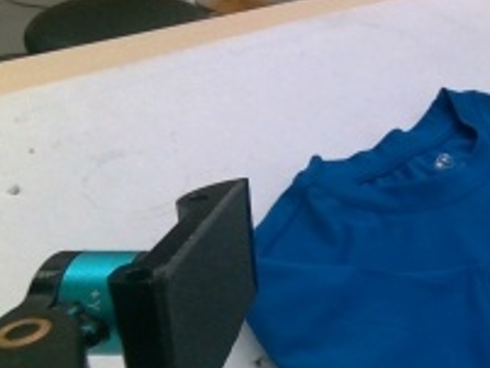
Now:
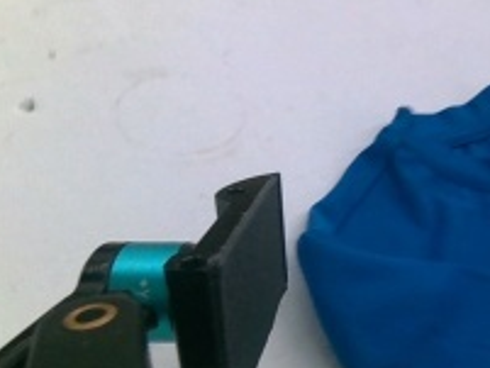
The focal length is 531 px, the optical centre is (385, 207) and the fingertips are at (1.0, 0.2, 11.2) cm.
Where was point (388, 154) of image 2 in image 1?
[303, 192]
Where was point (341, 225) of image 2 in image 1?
[267, 248]
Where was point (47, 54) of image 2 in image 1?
[28, 151]
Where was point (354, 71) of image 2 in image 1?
[279, 134]
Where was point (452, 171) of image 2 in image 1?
[357, 200]
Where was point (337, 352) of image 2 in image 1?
[261, 340]
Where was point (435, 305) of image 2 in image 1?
[339, 298]
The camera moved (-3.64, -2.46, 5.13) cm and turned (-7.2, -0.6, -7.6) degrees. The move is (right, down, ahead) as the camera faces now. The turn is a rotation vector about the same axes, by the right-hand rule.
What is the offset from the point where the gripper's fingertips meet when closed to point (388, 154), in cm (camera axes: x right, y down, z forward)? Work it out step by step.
In image 1: (303, 192)
Lens distortion: small
With the camera's turn undone = (303, 192) rotated by (7.2, 0.6, 7.6) degrees = (315, 114)
Shift in x = 315 - 388 = -73 px
Pixels from centre = 315 - 385 = -70 px
Depth = (focal length × move right - pixels from centre × move ahead) / shift = (531 × (-3.64) - (-70) × 5.13) / (-73) = (-1932.84 - (-359.1)) / (-73) = -1573.74 / (-73) = 21.6 cm
Right of the camera = (x - centre x) × depth / focal length = (388 - 385) × 21.6 / 531 = 0.1 cm
Down from the camera = (y - centre y) × depth / focal length = (154 - 207) × 21.6 / 531 = -2.2 cm
Offset = (right, down, depth) - fingertips = (0.1, -2.2, 21.6) - (1.0, 0.2, 11.2) = (-0.9, -2.4, 10.4) cm
Would the fingertips close on that exact spot? no
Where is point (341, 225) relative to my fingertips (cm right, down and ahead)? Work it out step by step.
In image 1: (267, 248)
Lens distortion: small
With the camera's turn undone = (267, 248) rotated by (7.2, 0.6, 7.6) degrees = (273, 166)
Shift in x = 273 - 341 = -68 px
Pixels from centre = 273 - 385 = -112 px
Depth = (focal length × move right - pixels from centre × move ahead) / shift = (531 × (-3.64) - (-112) × 5.13) / (-68) = (-1932.84 - (-574.56)) / (-68) = -1358.28 / (-68) = 20.0 cm
Right of the camera = (x - centre x) × depth / focal length = (341 - 385) × 20.0 / 531 = -1.7 cm
Down from the camera = (y - centre y) × depth / focal length = (225 - 207) × 20.0 / 531 = 0.7 cm
Offset = (right, down, depth) - fingertips = (-1.7, 0.7, 20.0) - (1.0, 0.2, 11.2) = (-2.7, 0.5, 8.8) cm
Would the fingertips close on that exact spot? no
